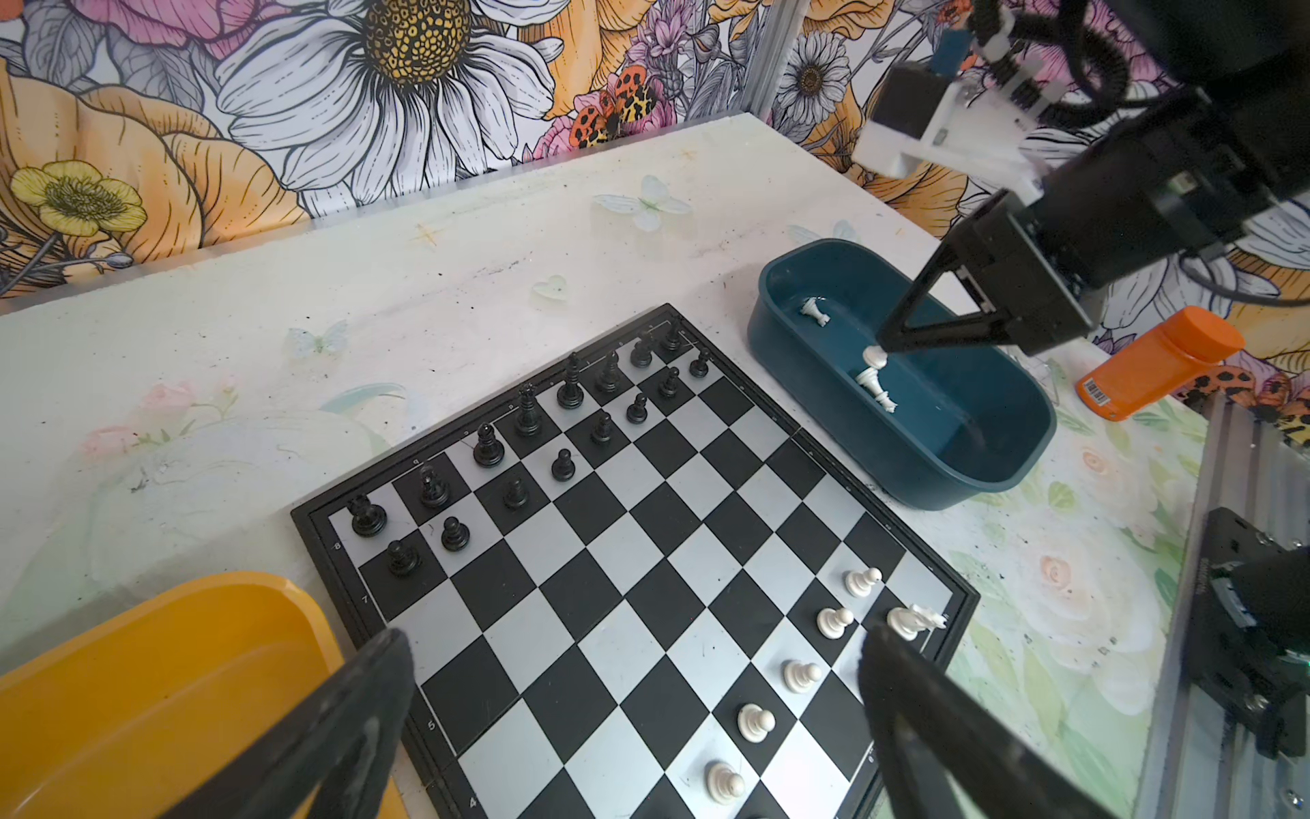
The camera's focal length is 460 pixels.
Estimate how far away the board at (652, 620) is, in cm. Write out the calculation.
Physical size ≈ 32.8 cm
Edges: (410, 753), (877, 498)
Size in the image = √((877 - 410)² + (753 - 498)²) = 532 px
Depth = focal length × physical size / size in the image = 460 × 32.8 / 532 = 28.4 cm
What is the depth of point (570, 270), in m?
0.467
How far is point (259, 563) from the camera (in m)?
0.270
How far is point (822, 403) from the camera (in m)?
0.385
